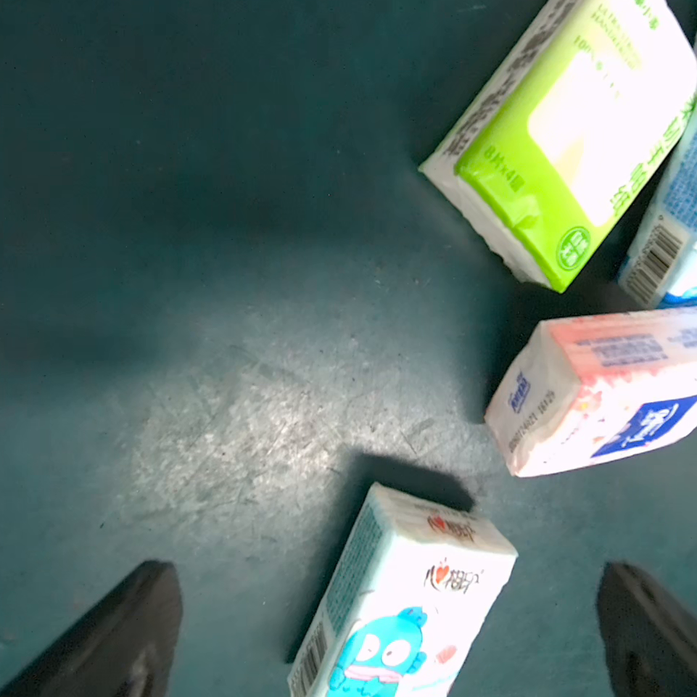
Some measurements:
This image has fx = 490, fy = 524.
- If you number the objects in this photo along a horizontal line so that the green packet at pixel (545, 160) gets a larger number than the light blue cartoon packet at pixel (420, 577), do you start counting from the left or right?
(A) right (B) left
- (B)
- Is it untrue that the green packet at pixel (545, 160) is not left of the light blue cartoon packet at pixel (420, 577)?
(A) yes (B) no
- (B)
